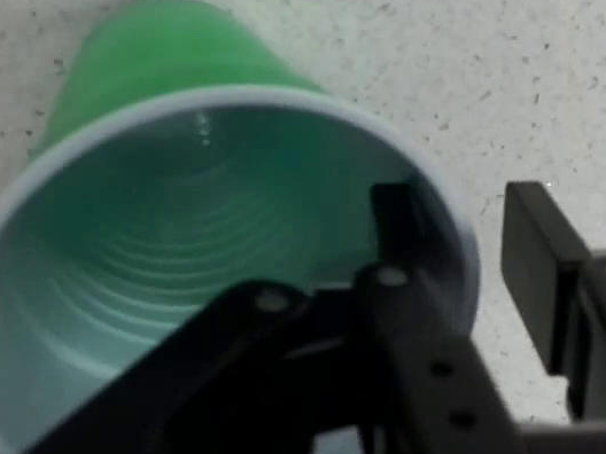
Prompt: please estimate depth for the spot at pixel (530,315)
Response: Roughly 0.156 m.

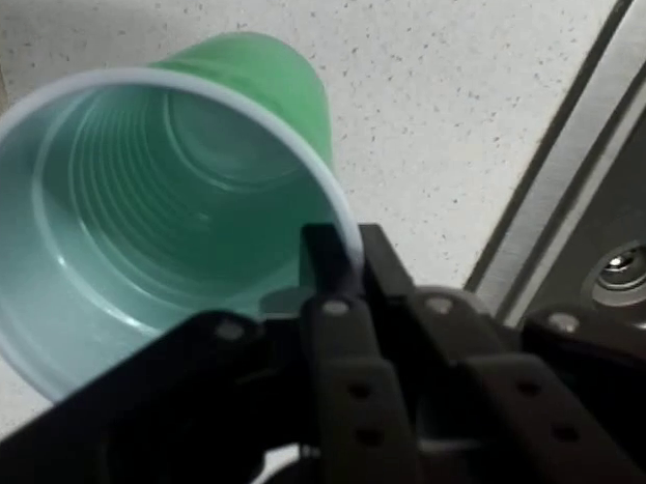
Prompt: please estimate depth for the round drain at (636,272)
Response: Roughly 0.521 m.

